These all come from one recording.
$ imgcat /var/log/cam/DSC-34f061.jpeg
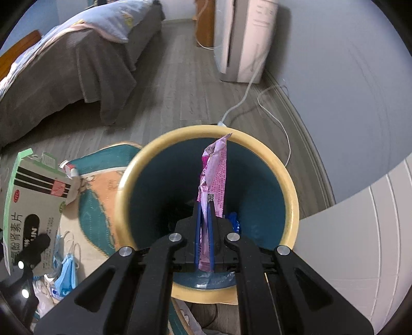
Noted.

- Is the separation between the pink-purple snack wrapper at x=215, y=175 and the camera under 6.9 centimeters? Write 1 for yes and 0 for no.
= 0
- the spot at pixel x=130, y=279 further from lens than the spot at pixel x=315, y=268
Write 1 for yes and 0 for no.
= 0
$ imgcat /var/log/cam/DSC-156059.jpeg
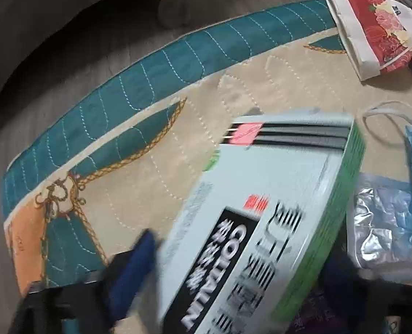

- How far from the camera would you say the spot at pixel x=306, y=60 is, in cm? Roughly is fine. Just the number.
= 14
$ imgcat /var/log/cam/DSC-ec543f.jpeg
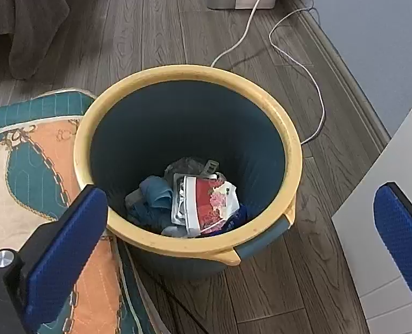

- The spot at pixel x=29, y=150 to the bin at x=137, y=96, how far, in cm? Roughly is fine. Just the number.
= 16
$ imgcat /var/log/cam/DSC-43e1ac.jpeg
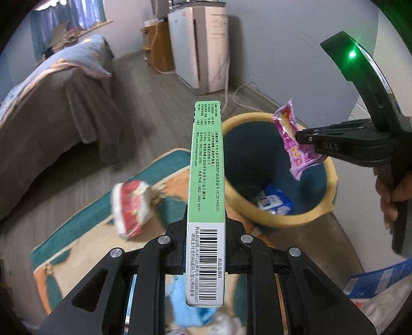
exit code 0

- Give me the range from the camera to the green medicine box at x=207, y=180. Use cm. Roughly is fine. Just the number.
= 8
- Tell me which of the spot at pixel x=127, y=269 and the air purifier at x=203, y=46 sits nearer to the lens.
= spot at pixel x=127, y=269
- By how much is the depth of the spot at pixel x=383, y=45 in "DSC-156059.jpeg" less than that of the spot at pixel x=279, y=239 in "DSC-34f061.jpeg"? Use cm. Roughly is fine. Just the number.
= 8
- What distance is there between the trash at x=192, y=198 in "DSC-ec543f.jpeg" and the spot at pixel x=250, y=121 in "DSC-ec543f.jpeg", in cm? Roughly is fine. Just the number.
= 14
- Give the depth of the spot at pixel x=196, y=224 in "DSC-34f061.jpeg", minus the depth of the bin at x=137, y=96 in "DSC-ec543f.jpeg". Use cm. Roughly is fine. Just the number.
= -33
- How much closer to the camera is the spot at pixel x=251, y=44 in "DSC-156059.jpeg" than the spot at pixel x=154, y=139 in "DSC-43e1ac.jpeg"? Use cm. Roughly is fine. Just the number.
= 54
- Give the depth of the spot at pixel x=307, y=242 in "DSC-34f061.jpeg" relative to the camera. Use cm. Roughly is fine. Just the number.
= 32
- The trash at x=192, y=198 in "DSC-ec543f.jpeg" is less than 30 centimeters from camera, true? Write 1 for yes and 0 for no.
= 0
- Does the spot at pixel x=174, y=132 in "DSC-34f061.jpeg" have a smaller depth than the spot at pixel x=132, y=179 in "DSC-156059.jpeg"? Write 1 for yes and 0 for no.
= 0
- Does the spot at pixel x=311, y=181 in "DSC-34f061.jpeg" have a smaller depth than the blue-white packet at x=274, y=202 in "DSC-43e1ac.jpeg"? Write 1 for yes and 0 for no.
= 0
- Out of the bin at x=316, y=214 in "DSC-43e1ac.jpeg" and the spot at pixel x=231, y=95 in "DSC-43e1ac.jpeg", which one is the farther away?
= spot at pixel x=231, y=95 in "DSC-43e1ac.jpeg"
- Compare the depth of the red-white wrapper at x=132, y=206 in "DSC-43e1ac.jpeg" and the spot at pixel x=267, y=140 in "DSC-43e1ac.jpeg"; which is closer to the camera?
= red-white wrapper at x=132, y=206 in "DSC-43e1ac.jpeg"
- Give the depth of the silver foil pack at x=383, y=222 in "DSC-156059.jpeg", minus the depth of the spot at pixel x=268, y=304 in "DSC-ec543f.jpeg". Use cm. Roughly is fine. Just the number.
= -43
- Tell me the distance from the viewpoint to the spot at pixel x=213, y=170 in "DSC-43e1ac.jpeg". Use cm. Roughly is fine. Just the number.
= 8
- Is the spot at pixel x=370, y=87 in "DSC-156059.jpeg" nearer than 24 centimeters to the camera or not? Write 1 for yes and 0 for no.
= 1
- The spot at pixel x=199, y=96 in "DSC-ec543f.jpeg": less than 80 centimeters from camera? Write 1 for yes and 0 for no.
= 1
